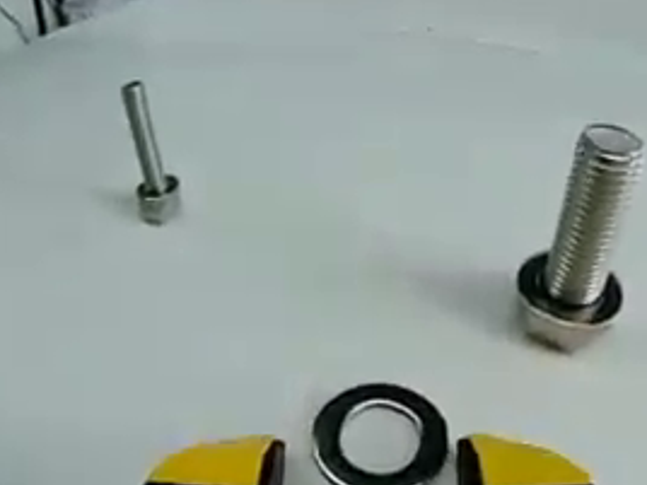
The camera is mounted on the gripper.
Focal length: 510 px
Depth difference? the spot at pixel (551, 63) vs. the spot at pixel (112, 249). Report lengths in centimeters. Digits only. 15.5
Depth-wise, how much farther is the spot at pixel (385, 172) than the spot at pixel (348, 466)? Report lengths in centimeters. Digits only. 11.1
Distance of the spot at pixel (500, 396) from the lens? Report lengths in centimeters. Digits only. 13.2
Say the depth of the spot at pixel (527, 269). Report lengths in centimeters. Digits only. 14.8
